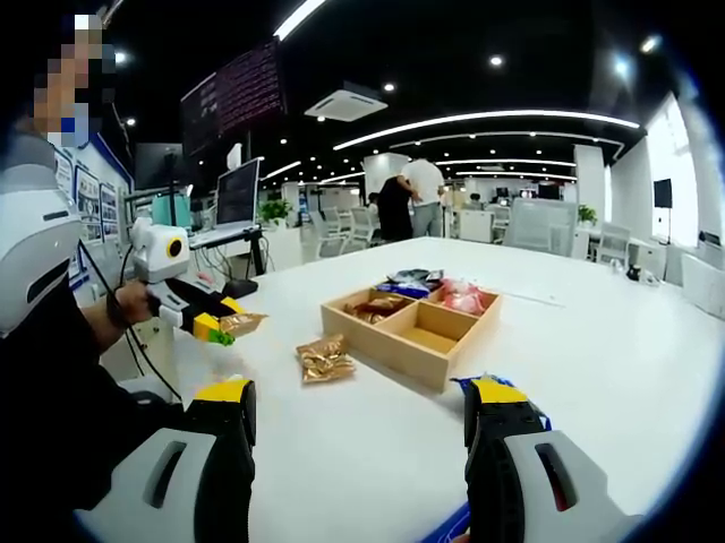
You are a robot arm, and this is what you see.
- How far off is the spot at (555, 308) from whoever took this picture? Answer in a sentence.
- The spot at (555, 308) lies at roughly 13.9 inches from the camera.
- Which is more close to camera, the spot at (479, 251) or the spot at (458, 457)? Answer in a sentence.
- For the spot at (479, 251) versus the spot at (458, 457), closer to the camera is the spot at (458, 457).
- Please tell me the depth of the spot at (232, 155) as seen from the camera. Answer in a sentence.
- The z-distance from the camera to the spot at (232, 155) is 114.8 inches.
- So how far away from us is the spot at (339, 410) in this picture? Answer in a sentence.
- The distance from the camera to the spot at (339, 410) is 8.2 inches.
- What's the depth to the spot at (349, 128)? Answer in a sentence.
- The spot at (349, 128) is at a depth of 167.8 inches.
